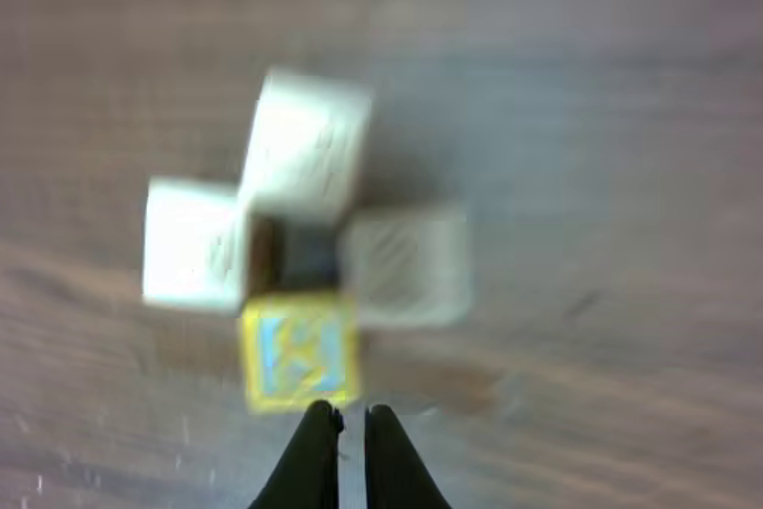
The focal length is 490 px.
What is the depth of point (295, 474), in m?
0.066
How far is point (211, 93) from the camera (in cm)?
16.2
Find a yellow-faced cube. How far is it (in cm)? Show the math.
Position in the image: (300, 324)
Edges: (243, 355), (355, 348)
Size in pixels = √((355 - 243)² + (355 - 348)²) = 112 px
Real size ≈ 3.1 cm
Distance from the camera = focal length × real size / size in pixels = 490 × 3.1 / 112 = 13.6 cm
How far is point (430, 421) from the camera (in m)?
0.166
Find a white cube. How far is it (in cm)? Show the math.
Position in the image: (314, 109)
Edges: (250, 137), (360, 159)
Size in pixels = √((360 - 250)² + (159 - 137)²) = 112 px
Real size ≈ 3.0 cm
Distance from the camera = focal length × real size / size in pixels = 490 × 3.0 / 112 = 13.1 cm
